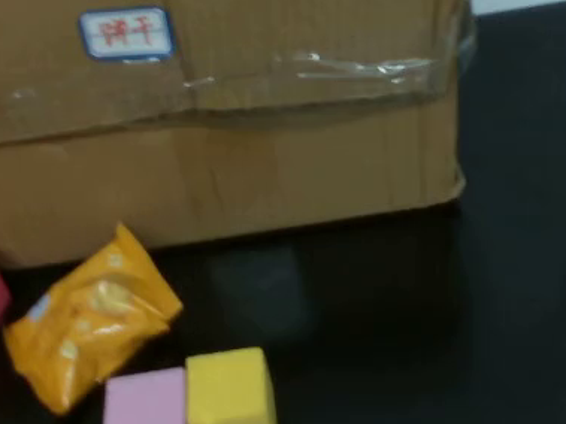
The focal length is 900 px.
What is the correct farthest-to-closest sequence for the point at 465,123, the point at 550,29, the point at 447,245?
the point at 550,29, the point at 465,123, the point at 447,245

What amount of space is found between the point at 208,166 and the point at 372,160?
0.088 metres

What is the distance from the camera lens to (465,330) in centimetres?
46.1

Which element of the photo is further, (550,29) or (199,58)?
(550,29)

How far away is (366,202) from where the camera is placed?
513mm

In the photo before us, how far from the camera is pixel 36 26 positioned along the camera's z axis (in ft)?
1.326

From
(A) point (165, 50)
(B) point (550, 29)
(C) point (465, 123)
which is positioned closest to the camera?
(A) point (165, 50)

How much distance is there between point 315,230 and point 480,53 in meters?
0.196

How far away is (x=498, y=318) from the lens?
46.3 centimetres

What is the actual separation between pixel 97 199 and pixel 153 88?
89 mm

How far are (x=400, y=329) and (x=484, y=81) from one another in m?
0.213

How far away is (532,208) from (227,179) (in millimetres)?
175

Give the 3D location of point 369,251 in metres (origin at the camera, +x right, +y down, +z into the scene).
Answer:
(0.049, 0.022, 0.507)

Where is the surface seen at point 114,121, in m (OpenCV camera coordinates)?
(-0.082, -0.044, 0.447)

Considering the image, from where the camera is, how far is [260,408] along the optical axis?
0.404 meters

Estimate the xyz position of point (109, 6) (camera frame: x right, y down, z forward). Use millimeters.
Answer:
(-75, -89, 399)

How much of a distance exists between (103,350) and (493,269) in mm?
208

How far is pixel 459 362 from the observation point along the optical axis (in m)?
0.448

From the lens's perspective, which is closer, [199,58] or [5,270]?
[199,58]

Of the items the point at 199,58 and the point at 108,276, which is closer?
the point at 199,58

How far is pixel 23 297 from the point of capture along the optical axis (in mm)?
520

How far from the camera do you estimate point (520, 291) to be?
0.473 m

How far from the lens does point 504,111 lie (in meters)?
0.577
